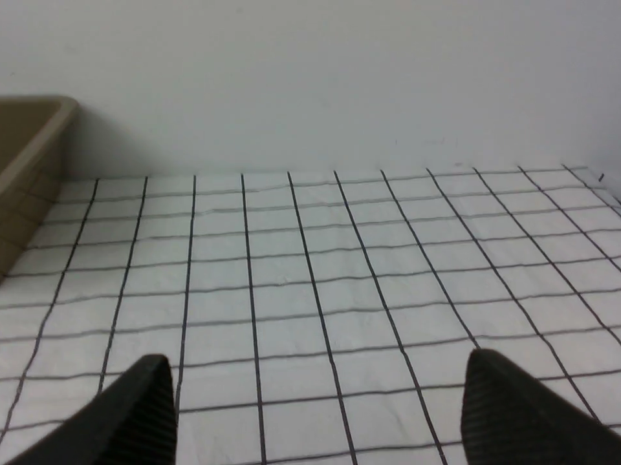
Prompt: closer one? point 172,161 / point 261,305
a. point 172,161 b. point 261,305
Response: b

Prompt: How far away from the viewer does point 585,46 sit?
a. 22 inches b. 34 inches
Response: a

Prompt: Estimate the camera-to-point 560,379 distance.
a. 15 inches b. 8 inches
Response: a

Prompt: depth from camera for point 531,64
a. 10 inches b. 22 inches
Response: b

